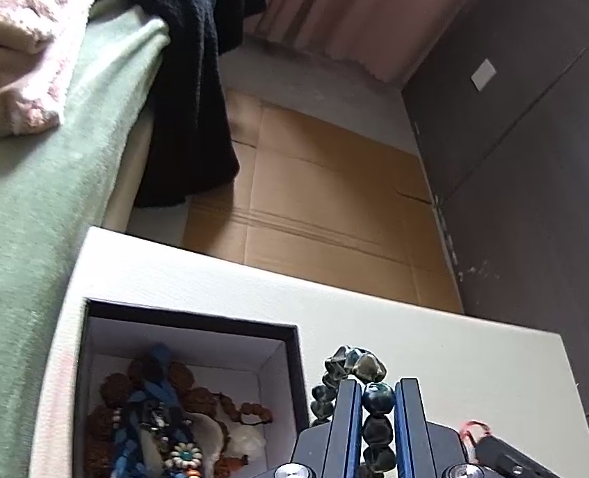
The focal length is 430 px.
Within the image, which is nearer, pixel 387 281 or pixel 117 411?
pixel 117 411

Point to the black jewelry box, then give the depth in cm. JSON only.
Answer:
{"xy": [195, 333], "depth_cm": 19.4}

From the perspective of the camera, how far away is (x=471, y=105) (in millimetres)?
1174

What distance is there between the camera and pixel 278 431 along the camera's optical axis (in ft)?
0.638

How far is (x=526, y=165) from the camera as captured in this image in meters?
0.905

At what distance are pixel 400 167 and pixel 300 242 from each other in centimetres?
52.2

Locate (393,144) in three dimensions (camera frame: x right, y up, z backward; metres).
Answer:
(0.315, 0.315, -1.358)

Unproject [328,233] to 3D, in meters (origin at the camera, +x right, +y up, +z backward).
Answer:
(0.078, 0.012, -0.985)

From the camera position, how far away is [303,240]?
944 millimetres

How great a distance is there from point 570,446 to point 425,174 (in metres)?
1.129

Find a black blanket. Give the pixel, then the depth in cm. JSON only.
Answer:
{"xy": [184, 7], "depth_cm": 49.7}

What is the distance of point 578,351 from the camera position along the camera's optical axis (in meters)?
0.650

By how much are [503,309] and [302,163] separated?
62.0 cm

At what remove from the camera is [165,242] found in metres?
0.801

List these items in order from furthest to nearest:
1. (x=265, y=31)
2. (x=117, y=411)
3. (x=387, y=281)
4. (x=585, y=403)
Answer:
1. (x=265, y=31)
2. (x=387, y=281)
3. (x=585, y=403)
4. (x=117, y=411)

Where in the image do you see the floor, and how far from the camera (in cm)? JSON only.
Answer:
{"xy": [316, 194], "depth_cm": 105.7}

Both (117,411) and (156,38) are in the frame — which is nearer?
(117,411)

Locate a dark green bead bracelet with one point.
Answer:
(365,368)

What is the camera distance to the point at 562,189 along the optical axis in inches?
30.85

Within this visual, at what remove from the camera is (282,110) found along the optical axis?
1232 millimetres

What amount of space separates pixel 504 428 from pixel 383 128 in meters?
1.250
